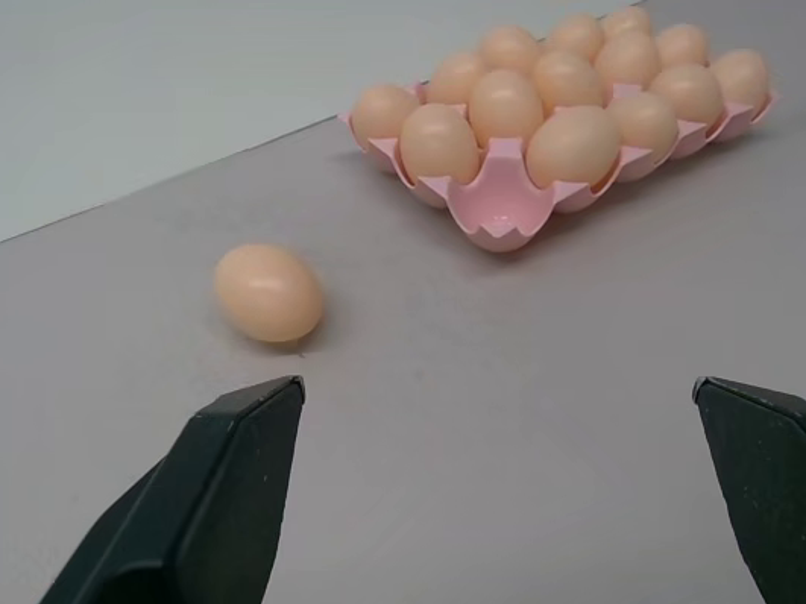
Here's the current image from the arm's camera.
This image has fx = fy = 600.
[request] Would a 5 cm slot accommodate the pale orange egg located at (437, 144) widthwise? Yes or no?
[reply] Yes.
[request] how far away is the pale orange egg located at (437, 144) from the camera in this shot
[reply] Approximately 28.5 cm.
